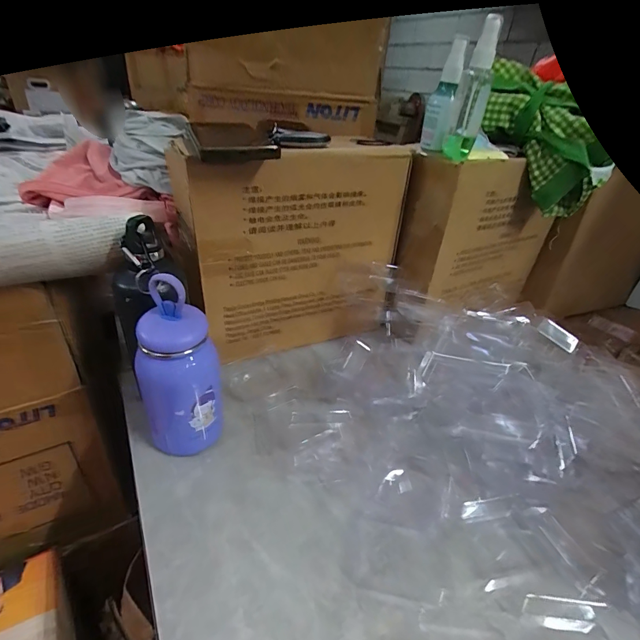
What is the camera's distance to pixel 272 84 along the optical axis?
64.6 cm

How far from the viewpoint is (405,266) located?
54.3cm

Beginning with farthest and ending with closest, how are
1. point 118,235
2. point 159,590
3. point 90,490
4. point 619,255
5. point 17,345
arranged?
point 619,255
point 90,490
point 17,345
point 118,235
point 159,590

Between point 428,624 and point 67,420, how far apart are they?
476 millimetres

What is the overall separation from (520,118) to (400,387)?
0.40m

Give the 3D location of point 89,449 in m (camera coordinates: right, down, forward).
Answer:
(-0.333, 0.187, 0.530)

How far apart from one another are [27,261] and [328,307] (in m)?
0.35

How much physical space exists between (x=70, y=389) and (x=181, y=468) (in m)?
0.21

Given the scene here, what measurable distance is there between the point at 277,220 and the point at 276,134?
0.11 meters

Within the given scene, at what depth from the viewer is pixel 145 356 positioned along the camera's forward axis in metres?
0.32

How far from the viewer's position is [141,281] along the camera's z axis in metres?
0.35

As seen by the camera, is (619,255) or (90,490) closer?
(90,490)

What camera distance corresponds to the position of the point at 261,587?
295 millimetres

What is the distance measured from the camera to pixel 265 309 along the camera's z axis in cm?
50.0

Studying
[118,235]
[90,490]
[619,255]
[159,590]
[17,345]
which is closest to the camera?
[159,590]

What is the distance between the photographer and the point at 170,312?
32.7cm

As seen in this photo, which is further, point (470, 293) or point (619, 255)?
point (619, 255)

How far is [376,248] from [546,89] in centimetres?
29.9

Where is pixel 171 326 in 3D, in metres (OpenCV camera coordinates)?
(-0.131, 0.005, 0.325)

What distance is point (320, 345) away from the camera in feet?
1.86

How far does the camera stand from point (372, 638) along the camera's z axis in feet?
0.90

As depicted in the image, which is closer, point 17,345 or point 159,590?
point 159,590

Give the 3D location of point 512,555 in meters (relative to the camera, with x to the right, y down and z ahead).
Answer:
(0.170, 0.208, 0.324)
